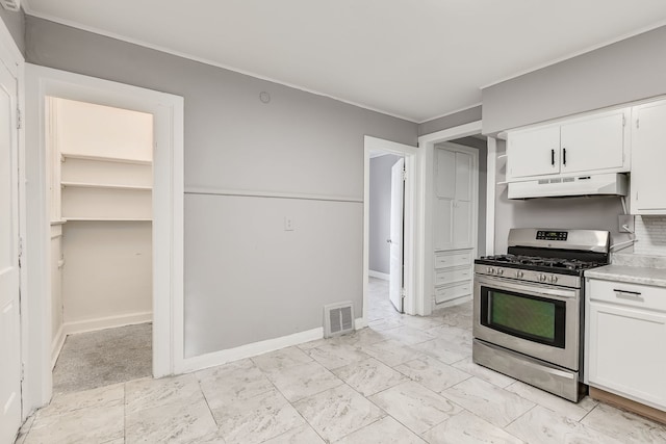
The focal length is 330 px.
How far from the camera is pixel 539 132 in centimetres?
274

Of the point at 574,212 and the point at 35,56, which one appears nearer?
the point at 35,56

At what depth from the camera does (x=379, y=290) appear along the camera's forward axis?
226 inches

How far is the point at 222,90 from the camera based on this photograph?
2.79 m

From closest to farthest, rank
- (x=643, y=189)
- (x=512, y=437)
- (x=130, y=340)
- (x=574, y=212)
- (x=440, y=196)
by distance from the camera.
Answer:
(x=512, y=437) → (x=643, y=189) → (x=574, y=212) → (x=130, y=340) → (x=440, y=196)

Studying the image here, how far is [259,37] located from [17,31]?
140 cm

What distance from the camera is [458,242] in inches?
189

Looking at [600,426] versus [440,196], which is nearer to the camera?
[600,426]

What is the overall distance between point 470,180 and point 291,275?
3248 millimetres

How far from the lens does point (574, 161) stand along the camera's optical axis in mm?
2545

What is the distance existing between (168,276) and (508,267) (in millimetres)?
2701

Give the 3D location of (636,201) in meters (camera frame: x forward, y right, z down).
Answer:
(2.26, 2.09, -0.14)

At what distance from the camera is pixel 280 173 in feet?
10.3

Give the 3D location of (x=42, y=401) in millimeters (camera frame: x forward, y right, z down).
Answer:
(2131, -1894, 1172)

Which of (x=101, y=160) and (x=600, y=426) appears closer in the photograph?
(x=600, y=426)

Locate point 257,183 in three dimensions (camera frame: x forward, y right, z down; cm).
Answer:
(300, -69, -35)

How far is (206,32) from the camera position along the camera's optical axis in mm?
2289

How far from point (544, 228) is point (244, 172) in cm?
275

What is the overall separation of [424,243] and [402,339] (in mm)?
1303

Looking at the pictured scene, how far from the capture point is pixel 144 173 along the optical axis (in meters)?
3.79

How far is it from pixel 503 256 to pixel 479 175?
8.18ft

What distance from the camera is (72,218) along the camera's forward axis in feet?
10.7

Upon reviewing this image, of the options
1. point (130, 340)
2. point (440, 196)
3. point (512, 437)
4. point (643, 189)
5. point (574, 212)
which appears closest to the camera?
point (512, 437)
